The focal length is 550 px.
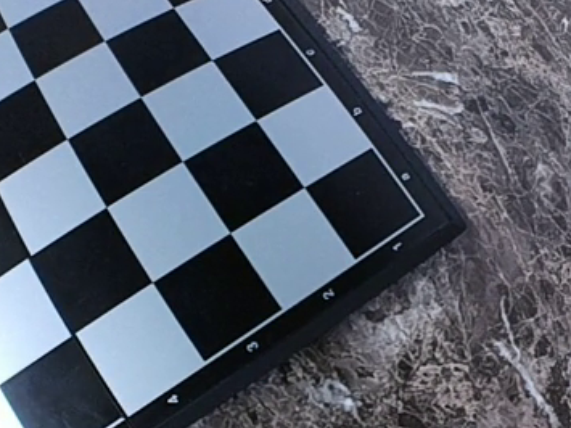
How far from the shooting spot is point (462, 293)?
0.21 metres

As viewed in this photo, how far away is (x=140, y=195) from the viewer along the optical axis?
0.19 meters

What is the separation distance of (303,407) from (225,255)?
6.2cm

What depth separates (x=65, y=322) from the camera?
172 mm

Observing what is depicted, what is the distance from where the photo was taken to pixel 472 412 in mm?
197

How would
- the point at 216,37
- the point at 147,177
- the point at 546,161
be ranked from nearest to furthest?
1. the point at 147,177
2. the point at 216,37
3. the point at 546,161

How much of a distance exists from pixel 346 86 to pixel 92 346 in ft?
0.45

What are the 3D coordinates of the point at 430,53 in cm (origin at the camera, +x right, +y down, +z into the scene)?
(6.7, -7.6, 24.8)

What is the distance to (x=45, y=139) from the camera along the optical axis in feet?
0.63

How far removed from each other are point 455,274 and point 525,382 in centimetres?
5.4

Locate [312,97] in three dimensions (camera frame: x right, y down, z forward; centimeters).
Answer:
(1.0, -4.5, 21.1)

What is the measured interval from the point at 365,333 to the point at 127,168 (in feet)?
0.35

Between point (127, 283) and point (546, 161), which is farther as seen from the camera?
point (546, 161)

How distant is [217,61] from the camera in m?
0.21

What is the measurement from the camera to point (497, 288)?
21.5cm

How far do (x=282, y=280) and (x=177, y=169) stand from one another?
0.178ft

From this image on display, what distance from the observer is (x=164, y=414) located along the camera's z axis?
6.62 inches

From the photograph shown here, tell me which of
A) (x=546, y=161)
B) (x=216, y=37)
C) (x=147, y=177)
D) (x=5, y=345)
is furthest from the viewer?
(x=546, y=161)

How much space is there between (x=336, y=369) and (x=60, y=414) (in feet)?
0.33

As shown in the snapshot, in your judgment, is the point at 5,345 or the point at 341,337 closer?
the point at 5,345

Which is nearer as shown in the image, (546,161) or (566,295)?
(566,295)

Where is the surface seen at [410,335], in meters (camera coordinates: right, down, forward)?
(0.048, 0.046, 0.204)

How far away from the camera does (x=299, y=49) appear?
0.22 metres
